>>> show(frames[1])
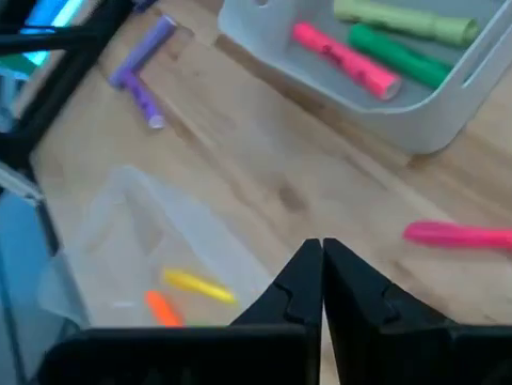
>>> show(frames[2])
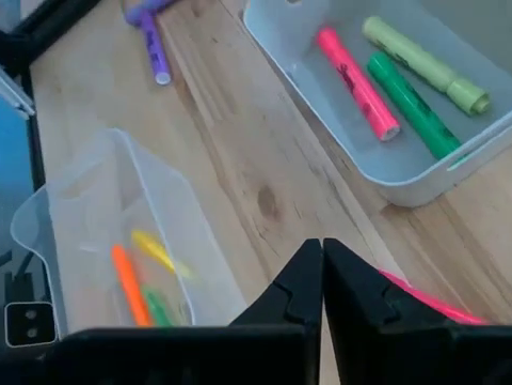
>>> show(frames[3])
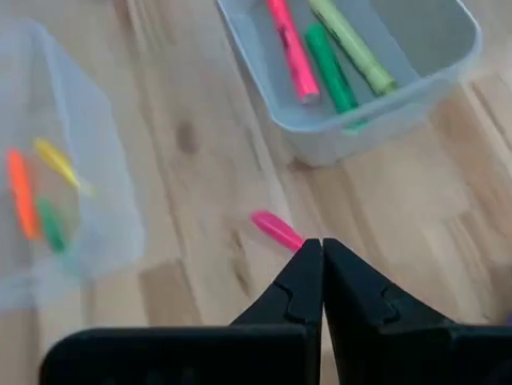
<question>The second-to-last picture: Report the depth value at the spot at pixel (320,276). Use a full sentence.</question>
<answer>The spot at pixel (320,276) has a depth from the camera of 7.7 cm.</answer>
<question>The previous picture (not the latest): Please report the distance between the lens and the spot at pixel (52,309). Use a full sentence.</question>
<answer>In camera coordinates, the spot at pixel (52,309) has a depth of 36.8 cm.</answer>
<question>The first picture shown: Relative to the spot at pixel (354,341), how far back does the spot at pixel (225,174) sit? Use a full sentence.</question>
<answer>Taking the spot at pixel (354,341) as the reference, the spot at pixel (225,174) is farther away by 27.4 cm.</answer>
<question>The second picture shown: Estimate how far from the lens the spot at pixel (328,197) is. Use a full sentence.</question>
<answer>As far as I can tell, the spot at pixel (328,197) is 27.7 cm from the camera.</answer>
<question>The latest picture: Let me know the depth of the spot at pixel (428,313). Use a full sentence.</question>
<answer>The spot at pixel (428,313) sits 5.9 cm from the camera.</answer>
